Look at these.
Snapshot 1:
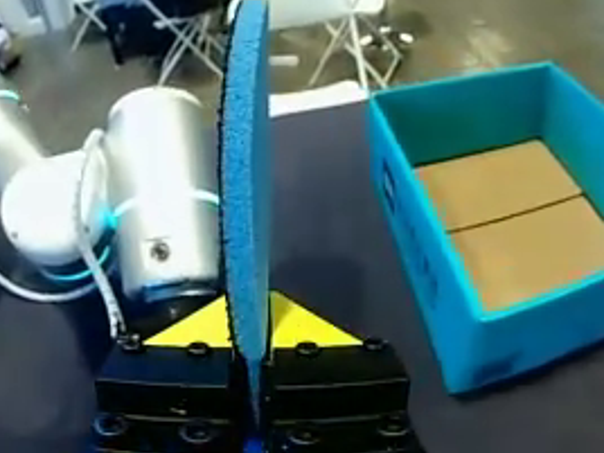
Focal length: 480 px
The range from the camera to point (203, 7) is 7.9 feet.
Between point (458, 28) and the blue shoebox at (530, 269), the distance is 9.4 feet.
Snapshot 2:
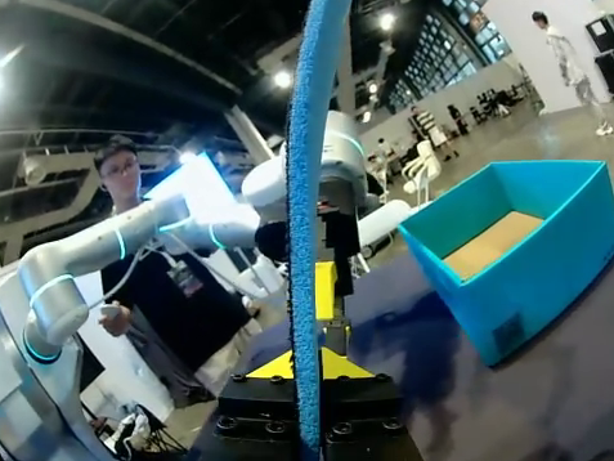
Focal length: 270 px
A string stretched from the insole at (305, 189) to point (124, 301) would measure 3.2 feet.
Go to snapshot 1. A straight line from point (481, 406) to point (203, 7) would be 8.3 feet long.
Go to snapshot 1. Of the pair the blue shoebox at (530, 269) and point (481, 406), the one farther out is the blue shoebox at (530, 269).
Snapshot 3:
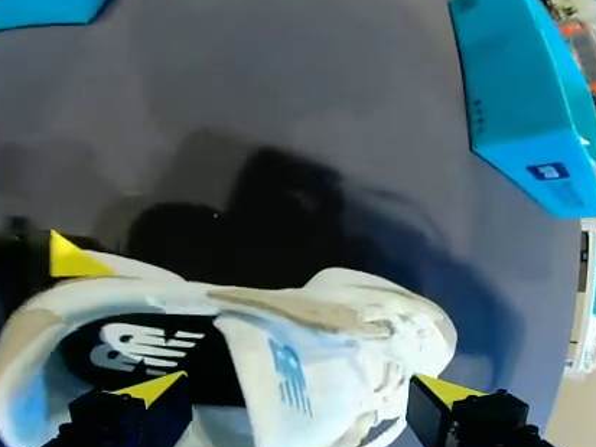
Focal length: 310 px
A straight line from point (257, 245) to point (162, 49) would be 0.5 feet long.
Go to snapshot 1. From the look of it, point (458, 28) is 9.6 feet from the camera.
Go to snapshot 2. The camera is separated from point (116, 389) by 6.6 feet.
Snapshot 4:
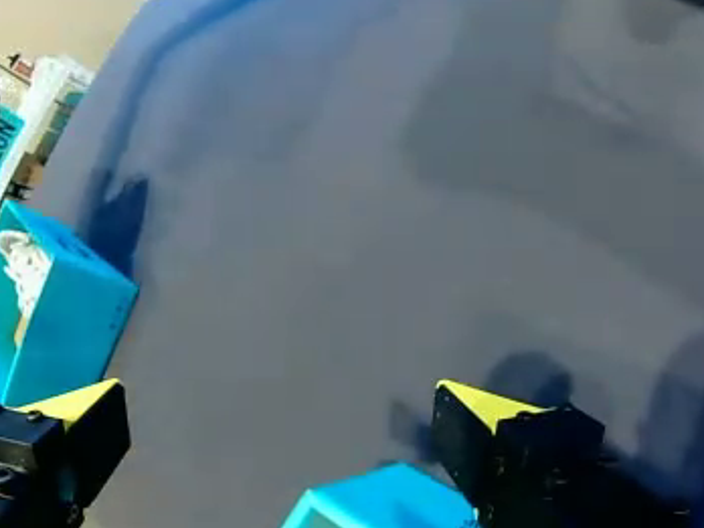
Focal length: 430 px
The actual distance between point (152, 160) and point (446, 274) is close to 1.7 feet.
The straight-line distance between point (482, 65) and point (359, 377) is 1.1 feet.
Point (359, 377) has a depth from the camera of 1.2 feet.
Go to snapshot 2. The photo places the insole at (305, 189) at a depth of 0.2 feet.
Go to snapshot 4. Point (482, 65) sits 1.3 feet from the camera.
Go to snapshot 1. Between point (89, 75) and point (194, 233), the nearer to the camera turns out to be point (194, 233).
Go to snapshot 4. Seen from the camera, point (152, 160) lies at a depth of 2.1 feet.
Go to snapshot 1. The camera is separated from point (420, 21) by 10.1 feet.
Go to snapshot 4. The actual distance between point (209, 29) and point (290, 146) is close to 1.3 feet.
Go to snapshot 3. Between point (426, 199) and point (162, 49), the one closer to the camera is point (162, 49).
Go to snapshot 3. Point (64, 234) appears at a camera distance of 0.5 feet.
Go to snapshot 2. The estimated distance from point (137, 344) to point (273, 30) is 20.3 feet.
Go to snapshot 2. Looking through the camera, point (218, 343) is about 2.9 feet away.
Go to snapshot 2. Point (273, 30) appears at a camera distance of 15.4 feet.
